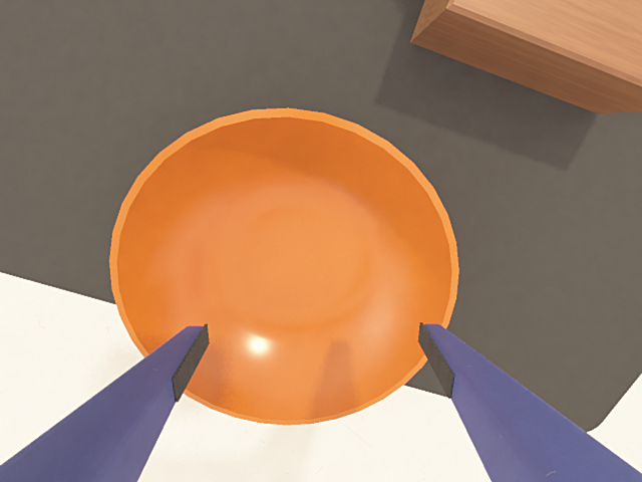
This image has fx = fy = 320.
(1) Please tell me the depth of the block at (546,45) as seen from the camera. Measure in cm.
Solution: 11.2 cm
(2) Please tell me the depth of the bowl at (286,263) as seen from the camera. Measure in cm.
Solution: 17.9 cm
(3) Please tell me the depth of the spot at pixel (594,434) as seen from the camera. Measure in cm.
Solution: 23.1 cm
(4) Please tell me the depth of the spot at pixel (48,352) as seen from the camera. Measure in cm.
Solution: 20.0 cm
